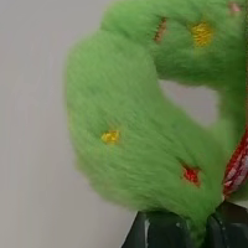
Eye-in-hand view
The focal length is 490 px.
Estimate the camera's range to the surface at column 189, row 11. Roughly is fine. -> The depth is 10 centimetres.
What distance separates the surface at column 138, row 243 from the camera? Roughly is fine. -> Depth: 7 centimetres.
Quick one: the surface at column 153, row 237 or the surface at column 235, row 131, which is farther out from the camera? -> The surface at column 235, row 131, it's more distant.
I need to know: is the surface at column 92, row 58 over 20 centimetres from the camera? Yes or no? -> no
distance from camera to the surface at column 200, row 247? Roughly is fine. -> Its depth is about 9 centimetres.
